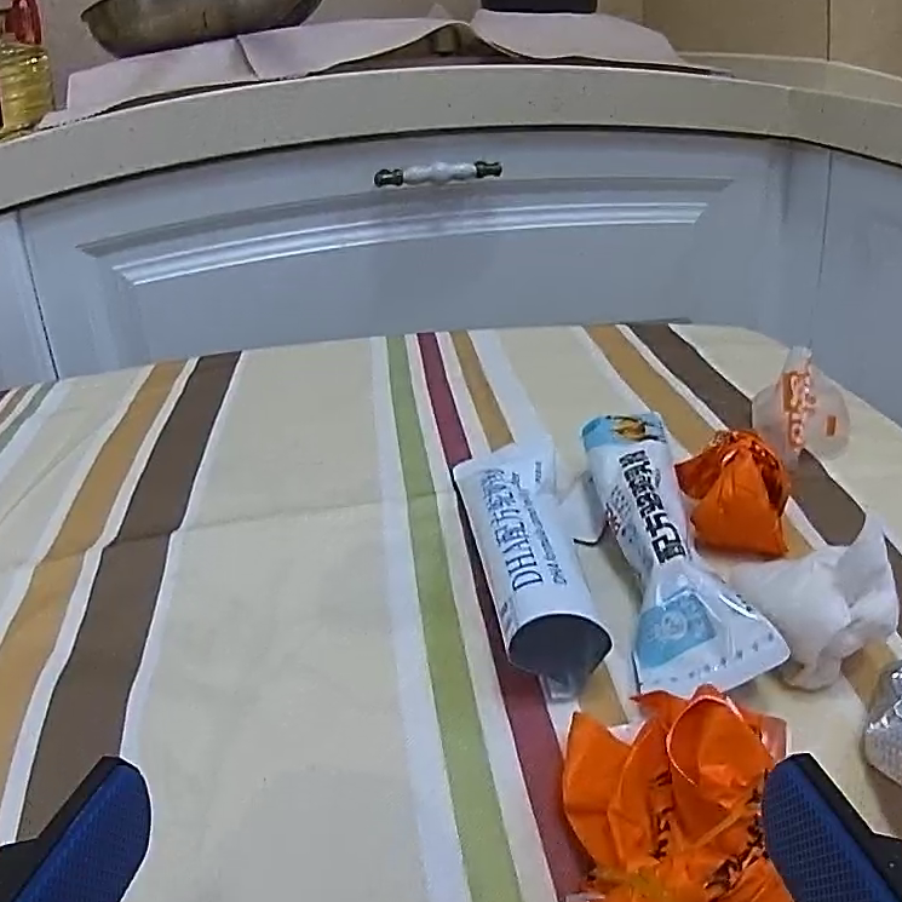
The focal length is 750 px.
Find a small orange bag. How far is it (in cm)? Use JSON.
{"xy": [735, 490], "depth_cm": 24.8}
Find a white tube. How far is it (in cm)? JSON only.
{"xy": [529, 563], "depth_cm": 21.9}
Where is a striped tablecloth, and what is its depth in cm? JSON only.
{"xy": [214, 624], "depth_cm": 24.7}
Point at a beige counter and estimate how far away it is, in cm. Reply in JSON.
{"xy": [457, 103], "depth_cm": 58.4}
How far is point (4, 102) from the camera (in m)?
0.68
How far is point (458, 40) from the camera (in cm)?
60.5
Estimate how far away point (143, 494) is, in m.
0.32
